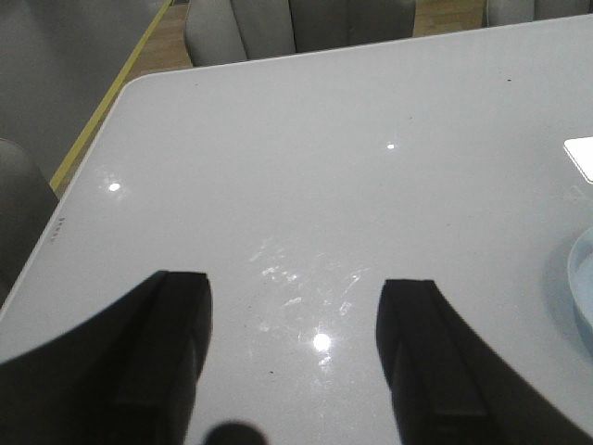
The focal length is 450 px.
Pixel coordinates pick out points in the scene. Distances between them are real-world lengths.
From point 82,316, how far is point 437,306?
0.443 m

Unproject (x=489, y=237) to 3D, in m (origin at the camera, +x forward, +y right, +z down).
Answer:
(0.452, 0.190, 0.036)

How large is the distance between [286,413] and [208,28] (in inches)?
31.88

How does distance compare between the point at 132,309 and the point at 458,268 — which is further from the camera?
the point at 458,268

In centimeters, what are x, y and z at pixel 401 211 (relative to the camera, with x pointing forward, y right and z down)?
(49.6, 11.4, 1.1)

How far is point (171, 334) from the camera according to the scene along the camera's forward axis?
0.295ft

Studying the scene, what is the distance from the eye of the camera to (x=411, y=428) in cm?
8.2

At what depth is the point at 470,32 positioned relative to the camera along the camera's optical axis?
2.547 feet

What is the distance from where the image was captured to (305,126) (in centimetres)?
64.7

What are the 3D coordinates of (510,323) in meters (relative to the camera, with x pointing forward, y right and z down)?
(0.383, 0.178, 0.101)

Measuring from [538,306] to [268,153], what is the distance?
365mm

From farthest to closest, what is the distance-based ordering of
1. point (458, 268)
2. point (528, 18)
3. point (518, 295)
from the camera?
point (528, 18)
point (458, 268)
point (518, 295)

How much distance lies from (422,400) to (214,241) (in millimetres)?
444

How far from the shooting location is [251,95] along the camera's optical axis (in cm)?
73.6

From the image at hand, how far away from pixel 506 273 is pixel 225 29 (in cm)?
79.0

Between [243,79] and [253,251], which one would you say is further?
[243,79]

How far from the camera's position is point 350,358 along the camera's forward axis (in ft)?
1.248

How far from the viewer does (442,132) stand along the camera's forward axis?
588 mm

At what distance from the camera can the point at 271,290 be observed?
444mm

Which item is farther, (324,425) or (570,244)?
(570,244)

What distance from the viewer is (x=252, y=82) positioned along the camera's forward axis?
76.7 centimetres

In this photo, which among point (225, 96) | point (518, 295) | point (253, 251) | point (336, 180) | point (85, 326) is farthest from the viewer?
point (225, 96)

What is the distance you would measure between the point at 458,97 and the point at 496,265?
0.299 m
